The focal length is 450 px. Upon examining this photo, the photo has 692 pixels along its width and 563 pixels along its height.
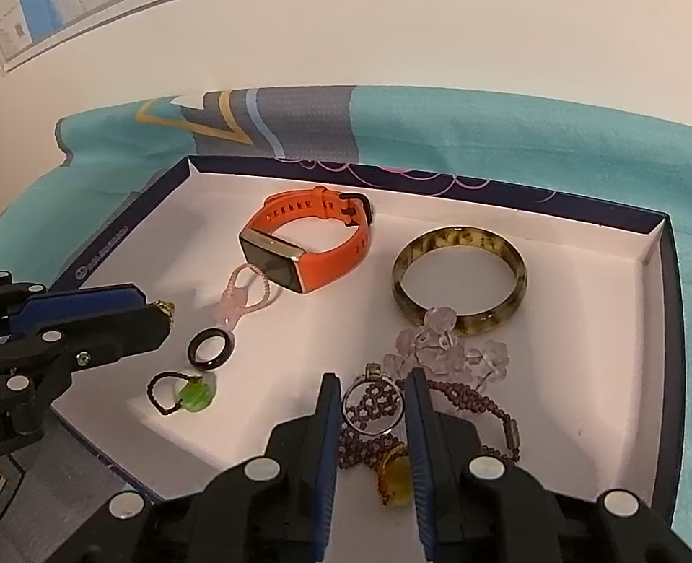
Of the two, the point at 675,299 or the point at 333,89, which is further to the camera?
the point at 333,89

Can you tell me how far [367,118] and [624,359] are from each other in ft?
0.707

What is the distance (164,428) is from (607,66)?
300 millimetres

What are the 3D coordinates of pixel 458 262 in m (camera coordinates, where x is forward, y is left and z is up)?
(0.209, -0.054, 0.009)

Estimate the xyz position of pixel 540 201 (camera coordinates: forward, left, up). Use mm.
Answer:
(194, -93, 38)

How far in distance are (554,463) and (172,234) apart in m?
0.242

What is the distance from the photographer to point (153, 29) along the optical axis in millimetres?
330

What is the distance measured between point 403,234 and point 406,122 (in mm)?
91

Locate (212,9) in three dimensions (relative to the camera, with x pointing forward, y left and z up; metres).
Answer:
(0.293, 0.109, 0.216)

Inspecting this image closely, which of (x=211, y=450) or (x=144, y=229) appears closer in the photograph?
(x=211, y=450)

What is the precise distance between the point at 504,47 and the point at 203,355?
0.787 feet

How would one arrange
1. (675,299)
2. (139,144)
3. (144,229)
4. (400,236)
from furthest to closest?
(139,144)
(144,229)
(400,236)
(675,299)

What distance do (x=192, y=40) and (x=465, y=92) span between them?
0.777 feet

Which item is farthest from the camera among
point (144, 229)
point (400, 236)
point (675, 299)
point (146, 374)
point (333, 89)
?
point (333, 89)

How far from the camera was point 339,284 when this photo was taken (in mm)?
214

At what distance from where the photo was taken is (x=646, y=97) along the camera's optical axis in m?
0.200

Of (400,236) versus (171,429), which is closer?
(171,429)

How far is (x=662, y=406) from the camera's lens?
12.0 centimetres

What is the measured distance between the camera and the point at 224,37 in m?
0.308

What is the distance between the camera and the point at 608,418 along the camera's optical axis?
0.140 metres

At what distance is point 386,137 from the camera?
0.927 ft

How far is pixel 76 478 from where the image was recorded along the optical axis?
0.164 m

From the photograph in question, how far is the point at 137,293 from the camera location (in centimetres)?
17.3
